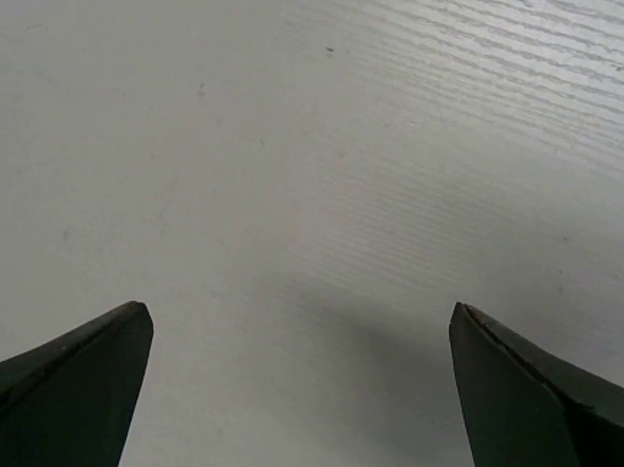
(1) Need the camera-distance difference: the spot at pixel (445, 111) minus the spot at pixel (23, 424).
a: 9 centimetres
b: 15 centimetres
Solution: b
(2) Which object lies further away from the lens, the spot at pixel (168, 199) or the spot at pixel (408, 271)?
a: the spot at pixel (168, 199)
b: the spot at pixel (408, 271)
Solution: a
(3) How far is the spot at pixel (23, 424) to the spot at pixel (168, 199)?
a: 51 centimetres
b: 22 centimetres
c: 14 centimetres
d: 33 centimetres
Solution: b
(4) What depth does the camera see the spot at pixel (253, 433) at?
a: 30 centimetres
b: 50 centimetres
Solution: a
